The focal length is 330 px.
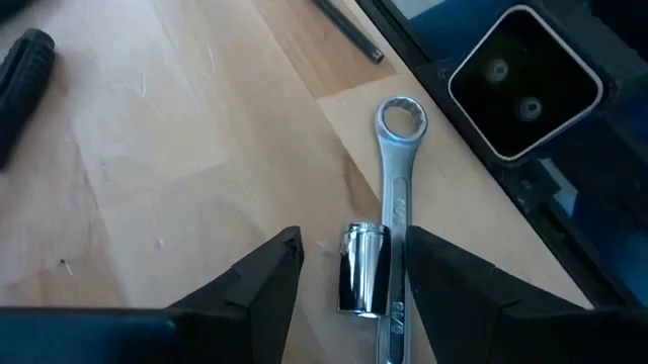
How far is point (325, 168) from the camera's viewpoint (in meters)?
0.126

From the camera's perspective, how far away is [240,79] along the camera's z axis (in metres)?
0.136

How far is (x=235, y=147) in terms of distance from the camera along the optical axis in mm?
123

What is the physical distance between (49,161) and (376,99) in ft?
0.406

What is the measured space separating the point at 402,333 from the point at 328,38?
0.130m

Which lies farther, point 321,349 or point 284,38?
point 284,38

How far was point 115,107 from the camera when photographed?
12.0 cm

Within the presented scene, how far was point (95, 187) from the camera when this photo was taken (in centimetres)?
10.7

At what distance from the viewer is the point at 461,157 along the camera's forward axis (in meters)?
0.141

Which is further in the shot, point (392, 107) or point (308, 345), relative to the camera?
point (392, 107)

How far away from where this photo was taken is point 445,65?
15.9 cm

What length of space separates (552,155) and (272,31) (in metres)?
0.131

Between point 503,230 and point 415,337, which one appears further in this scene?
point 503,230

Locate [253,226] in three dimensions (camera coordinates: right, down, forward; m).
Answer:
(-0.025, 0.014, 0.111)

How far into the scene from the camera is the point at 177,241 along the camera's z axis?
0.105 meters

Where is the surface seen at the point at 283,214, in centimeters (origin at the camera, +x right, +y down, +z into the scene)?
(-1.5, 1.0, 11.5)

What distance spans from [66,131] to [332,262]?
103mm
